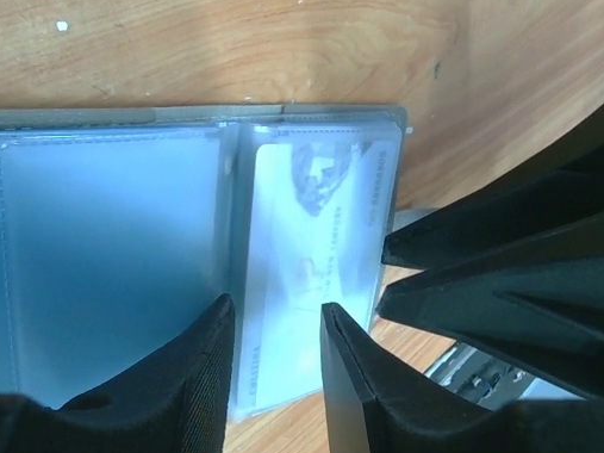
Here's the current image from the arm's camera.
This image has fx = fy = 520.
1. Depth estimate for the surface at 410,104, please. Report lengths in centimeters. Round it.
It's roughly 19 cm from the lens.
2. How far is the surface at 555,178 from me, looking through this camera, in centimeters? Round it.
I'd estimate 16 cm.
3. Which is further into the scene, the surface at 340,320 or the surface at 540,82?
The surface at 540,82 lies farther out.
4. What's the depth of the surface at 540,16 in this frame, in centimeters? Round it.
It's about 24 cm away.
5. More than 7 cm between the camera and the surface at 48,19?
yep
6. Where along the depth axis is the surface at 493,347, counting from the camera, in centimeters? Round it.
Roughly 17 cm from the viewpoint.
